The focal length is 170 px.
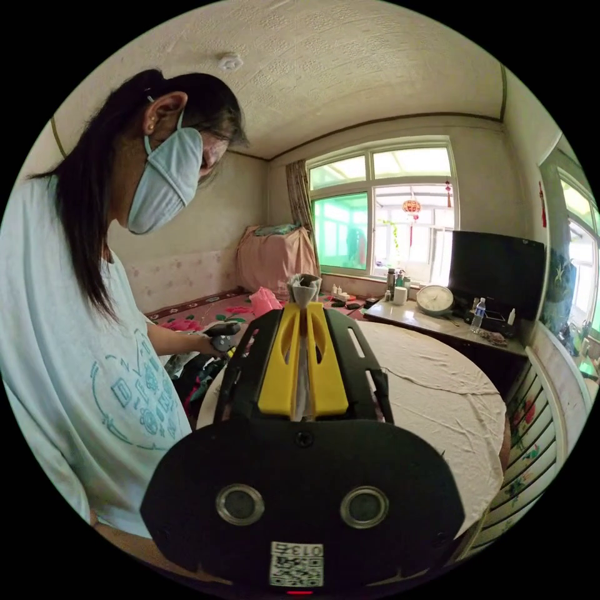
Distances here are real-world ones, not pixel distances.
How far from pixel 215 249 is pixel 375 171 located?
7.041 feet

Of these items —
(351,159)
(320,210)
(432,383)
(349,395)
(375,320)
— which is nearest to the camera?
(349,395)

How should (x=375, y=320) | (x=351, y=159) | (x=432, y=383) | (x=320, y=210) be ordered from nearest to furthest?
(x=432, y=383) → (x=375, y=320) → (x=351, y=159) → (x=320, y=210)

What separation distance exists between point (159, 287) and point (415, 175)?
301.6 centimetres

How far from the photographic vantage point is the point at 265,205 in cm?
242.6

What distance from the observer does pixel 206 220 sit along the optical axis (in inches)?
74.59

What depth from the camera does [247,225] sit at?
7.569 ft

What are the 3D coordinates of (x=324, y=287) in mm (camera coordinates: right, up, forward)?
(292, 199, 2081)

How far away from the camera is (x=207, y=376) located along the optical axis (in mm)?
679

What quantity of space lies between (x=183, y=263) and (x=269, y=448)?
2.353m

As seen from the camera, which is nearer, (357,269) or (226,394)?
(226,394)

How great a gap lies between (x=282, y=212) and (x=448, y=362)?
2.464 meters

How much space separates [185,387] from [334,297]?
1.533 metres

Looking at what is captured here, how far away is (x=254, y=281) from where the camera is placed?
212.2 cm

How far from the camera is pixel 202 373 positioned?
638 millimetres

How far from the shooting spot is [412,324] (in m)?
0.976

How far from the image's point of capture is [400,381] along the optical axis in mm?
579

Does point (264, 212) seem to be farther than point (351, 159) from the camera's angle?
Yes

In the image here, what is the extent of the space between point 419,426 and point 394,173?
2.085 metres

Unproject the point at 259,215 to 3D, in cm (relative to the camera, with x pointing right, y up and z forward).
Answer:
(-61.4, 133.1, 240.4)

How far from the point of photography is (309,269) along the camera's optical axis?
197.6 centimetres

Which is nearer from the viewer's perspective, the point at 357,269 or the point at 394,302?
the point at 394,302

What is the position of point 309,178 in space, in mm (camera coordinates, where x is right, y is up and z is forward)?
(114, 1648, 1949)
